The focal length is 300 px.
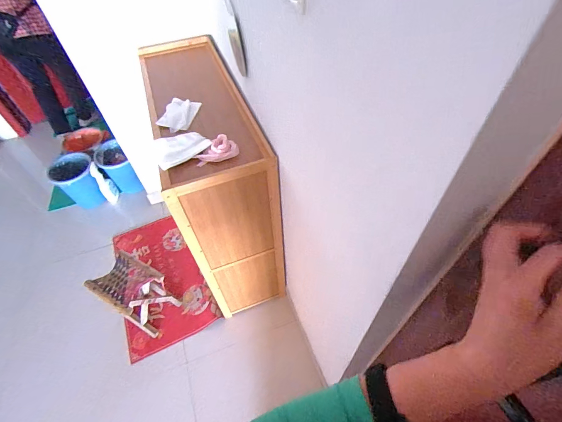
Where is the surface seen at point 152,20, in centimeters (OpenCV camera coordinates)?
(-64.5, -95.5, 152.3)

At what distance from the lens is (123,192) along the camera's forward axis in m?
2.02

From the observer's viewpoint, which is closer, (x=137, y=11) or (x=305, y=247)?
(x=305, y=247)

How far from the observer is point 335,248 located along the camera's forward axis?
119.7 centimetres

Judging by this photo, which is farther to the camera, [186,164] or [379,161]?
[379,161]

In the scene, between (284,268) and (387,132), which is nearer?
(387,132)

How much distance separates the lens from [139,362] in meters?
1.36

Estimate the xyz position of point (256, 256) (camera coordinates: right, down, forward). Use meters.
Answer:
(-0.094, 0.171, 1.150)

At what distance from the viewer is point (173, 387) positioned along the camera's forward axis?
132.2cm

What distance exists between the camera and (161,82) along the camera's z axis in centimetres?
121.2

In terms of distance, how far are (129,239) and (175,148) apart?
1.07m

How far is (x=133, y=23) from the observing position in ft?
4.74

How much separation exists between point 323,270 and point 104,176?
4.850ft

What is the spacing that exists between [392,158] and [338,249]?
0.40m

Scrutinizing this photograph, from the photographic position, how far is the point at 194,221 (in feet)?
2.97

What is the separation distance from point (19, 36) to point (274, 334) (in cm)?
218.6

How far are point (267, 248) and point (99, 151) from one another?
134.3 cm

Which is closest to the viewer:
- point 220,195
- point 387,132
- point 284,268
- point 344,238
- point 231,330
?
point 220,195

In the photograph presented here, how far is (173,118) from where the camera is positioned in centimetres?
98.7

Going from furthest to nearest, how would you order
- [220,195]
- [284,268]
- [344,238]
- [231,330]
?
1. [231,330]
2. [284,268]
3. [344,238]
4. [220,195]

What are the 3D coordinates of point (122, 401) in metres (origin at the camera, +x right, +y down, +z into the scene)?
(-0.660, 0.791, 1.261)

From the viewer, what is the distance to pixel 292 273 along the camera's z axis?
1335 mm

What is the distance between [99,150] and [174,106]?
1089 mm
